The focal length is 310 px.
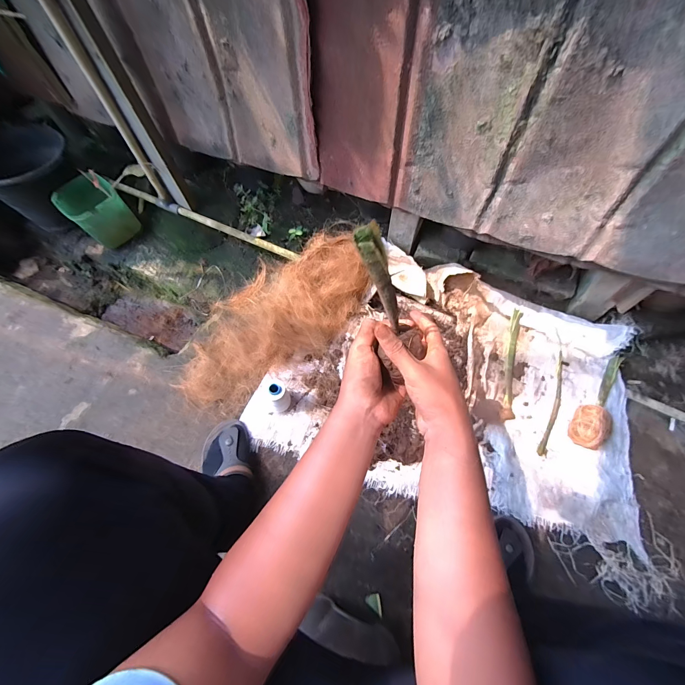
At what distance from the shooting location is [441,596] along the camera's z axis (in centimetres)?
28.8

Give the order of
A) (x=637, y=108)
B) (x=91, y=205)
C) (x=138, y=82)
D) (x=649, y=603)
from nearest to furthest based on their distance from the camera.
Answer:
(x=637, y=108)
(x=649, y=603)
(x=138, y=82)
(x=91, y=205)

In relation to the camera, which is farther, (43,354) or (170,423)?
(43,354)

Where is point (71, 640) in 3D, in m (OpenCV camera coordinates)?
(-0.227, 0.250, 0.263)

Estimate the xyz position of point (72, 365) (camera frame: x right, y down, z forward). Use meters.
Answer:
(-0.708, 0.061, 0.822)

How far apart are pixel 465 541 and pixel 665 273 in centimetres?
63.5

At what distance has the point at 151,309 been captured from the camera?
106.7 cm

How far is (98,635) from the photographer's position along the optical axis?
27.9cm

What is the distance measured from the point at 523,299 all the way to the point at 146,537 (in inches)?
36.96

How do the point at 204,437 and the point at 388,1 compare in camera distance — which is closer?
the point at 388,1

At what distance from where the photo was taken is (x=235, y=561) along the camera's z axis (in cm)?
31.3

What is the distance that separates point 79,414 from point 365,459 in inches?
31.96

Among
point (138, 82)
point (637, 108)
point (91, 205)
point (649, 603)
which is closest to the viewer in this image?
point (637, 108)

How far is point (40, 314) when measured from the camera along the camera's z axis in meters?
0.899

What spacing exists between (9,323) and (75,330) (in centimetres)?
23.7

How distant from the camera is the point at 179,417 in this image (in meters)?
0.764

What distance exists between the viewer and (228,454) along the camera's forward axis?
2.211ft

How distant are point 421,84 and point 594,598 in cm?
96.9

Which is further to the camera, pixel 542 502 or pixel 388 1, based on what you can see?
pixel 542 502

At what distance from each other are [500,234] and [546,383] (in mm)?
395

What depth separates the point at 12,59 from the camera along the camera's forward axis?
0.783m

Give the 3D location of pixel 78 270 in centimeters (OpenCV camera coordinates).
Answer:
(-87.2, -24.0, 103.7)

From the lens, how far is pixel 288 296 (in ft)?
2.516
